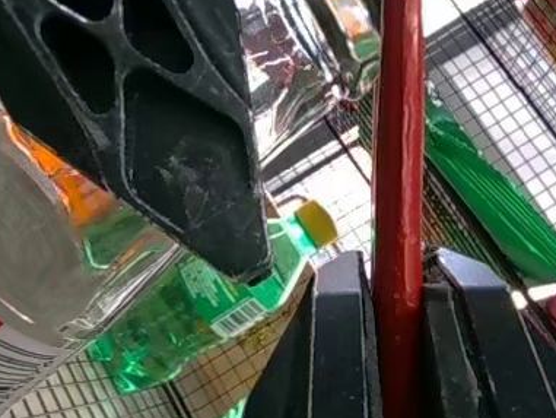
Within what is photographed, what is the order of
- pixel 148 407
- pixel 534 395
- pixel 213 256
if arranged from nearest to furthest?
pixel 534 395 → pixel 213 256 → pixel 148 407

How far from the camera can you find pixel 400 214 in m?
0.075

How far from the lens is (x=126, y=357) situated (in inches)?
13.49

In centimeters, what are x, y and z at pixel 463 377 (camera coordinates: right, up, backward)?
(2.1, -1.9, -6.4)

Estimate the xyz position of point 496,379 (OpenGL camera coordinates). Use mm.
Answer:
(24, -19, -62)

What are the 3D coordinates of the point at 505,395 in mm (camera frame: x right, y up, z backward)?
(25, -20, -60)

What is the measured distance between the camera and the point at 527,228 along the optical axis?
200 mm

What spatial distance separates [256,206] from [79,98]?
0.027 metres

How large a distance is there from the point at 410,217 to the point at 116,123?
0.039m

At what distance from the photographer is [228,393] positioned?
432 mm

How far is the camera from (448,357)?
0.218 ft

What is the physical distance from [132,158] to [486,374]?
48mm

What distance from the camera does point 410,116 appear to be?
7.8cm

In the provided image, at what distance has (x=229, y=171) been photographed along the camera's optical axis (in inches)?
3.02

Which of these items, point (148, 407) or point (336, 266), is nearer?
point (336, 266)

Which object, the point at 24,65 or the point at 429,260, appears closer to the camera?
the point at 24,65

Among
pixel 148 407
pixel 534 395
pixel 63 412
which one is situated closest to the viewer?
pixel 534 395

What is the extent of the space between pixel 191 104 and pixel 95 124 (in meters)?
0.012

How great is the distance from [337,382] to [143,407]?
326mm

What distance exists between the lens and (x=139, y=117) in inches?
2.75

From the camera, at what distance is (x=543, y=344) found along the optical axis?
67mm

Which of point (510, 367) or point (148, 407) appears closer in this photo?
point (510, 367)

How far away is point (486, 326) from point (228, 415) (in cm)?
29.4
